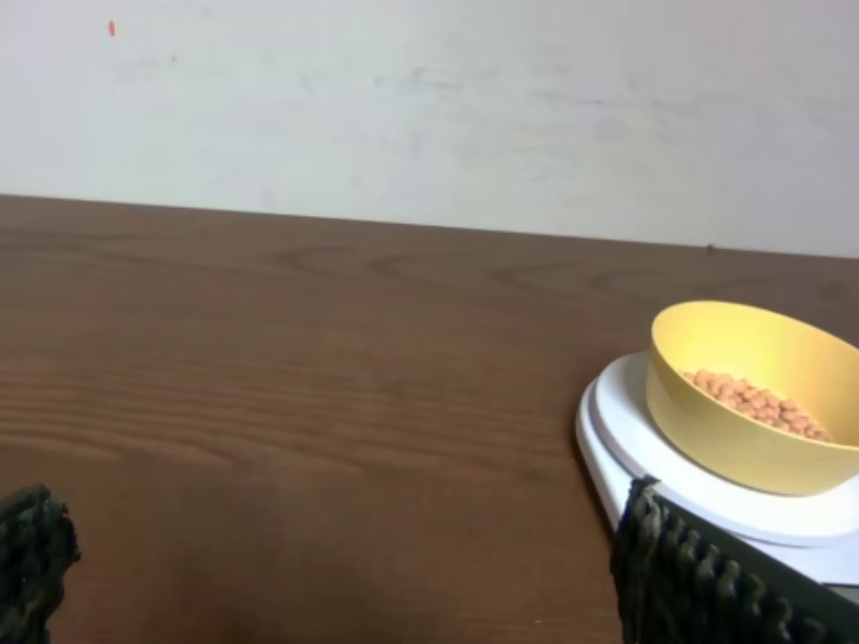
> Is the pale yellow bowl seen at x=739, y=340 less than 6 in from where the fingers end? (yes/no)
No.
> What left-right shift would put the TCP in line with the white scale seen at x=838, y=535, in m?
0.232 m right or so.
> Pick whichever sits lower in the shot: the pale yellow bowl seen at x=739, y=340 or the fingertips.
The fingertips are lower in the shot.
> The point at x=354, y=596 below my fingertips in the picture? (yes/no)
Yes.
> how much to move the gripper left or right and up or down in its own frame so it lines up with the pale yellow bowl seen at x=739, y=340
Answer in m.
The gripper should go 0.230 m right and 0.086 m down.
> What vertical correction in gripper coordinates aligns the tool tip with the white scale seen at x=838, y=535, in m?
The gripper's vertical error to the white scale seen at x=838, y=535, expressed in its own frame, is 0.138 m down.
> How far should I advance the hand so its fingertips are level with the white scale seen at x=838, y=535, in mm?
It's 130 mm.
